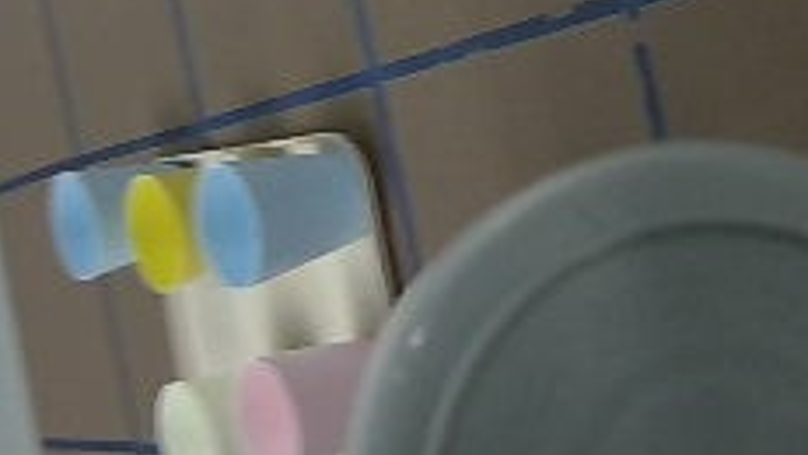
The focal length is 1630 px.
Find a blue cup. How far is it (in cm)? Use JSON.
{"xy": [288, 208], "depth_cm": 94.7}
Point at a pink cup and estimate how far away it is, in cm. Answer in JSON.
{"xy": [295, 397], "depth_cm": 93.7}
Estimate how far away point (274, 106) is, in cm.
107.0
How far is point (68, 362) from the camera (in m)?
1.431
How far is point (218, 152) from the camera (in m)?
1.105
